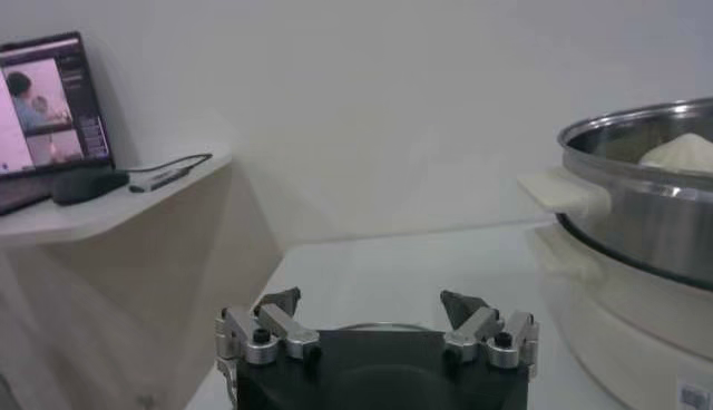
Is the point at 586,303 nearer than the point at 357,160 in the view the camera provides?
Yes

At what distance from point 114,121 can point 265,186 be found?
0.34 m

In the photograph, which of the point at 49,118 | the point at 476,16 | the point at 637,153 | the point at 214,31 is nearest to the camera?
the point at 637,153

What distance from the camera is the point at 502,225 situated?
673 mm

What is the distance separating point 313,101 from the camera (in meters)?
0.67

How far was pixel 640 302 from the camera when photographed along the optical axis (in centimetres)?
27.3

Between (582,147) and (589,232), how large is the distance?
0.415 feet

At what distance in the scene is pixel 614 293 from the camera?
11.51 inches

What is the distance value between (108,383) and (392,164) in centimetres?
97.6

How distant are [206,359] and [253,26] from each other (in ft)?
2.51

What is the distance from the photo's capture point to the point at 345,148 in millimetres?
687

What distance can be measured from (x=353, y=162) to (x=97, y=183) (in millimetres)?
415

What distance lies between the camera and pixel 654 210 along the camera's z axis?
9.65 inches

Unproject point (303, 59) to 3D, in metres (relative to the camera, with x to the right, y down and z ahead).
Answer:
(-0.097, -0.261, 0.650)

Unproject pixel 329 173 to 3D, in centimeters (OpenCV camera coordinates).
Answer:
(-5.6, -6.4, 70.7)

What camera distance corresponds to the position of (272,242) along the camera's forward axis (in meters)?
0.77

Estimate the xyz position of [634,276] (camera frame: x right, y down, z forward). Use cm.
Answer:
(20.4, 5.2, 26.9)

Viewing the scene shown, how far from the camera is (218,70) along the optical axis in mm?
681

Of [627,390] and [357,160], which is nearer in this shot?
[627,390]

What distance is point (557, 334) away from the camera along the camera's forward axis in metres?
0.41

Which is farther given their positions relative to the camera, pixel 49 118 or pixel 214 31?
pixel 49 118

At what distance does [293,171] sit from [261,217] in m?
0.13

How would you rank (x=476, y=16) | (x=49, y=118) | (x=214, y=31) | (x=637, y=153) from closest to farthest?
(x=637, y=153) < (x=476, y=16) < (x=214, y=31) < (x=49, y=118)
